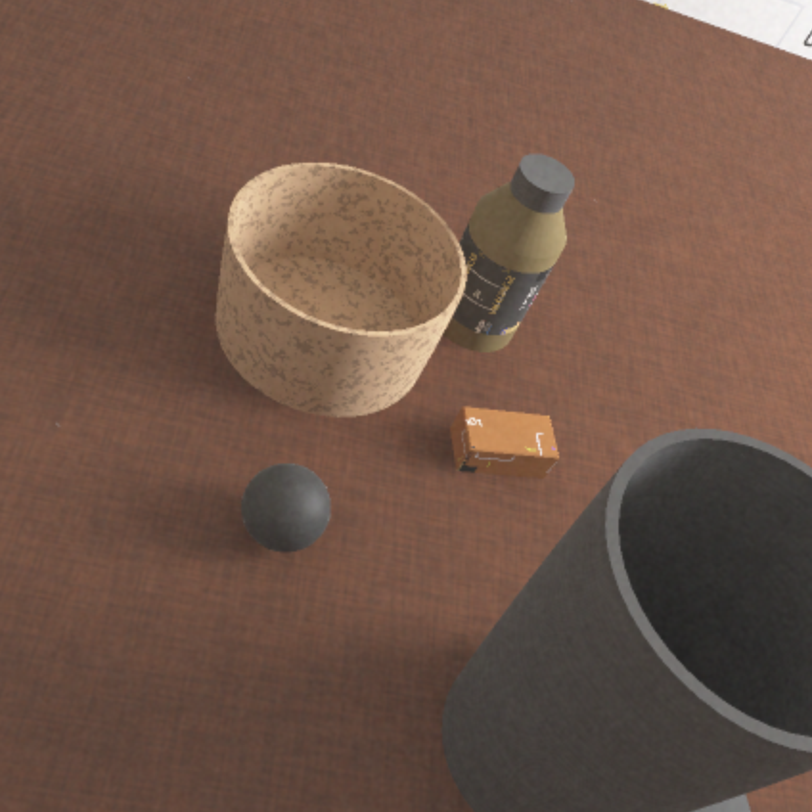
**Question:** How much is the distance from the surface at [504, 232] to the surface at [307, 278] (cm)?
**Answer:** 12

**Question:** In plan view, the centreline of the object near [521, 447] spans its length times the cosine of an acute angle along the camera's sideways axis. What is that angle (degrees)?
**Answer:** 6

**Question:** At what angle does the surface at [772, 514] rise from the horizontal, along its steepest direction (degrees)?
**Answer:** 89

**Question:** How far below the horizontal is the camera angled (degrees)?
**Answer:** 48

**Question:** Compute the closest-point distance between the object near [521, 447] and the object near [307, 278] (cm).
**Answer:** 3

